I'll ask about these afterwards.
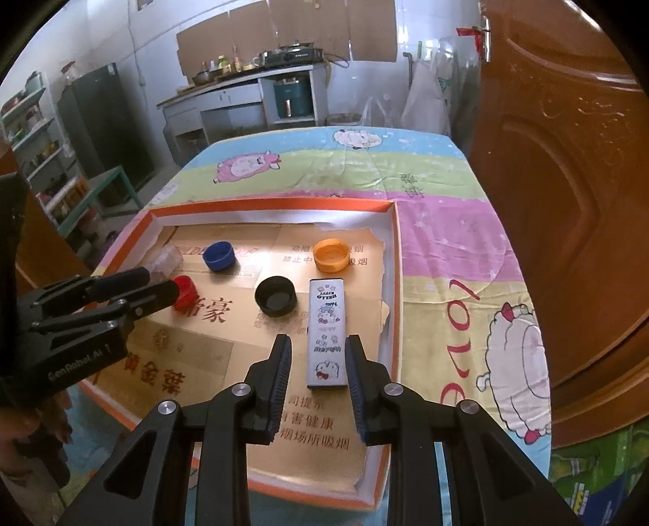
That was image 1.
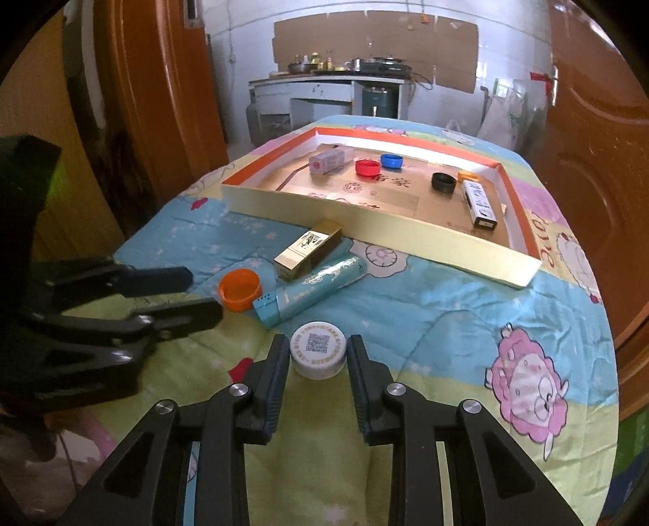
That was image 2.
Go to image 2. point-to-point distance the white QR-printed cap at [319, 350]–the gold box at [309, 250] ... 80mm
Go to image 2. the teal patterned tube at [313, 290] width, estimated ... 20mm
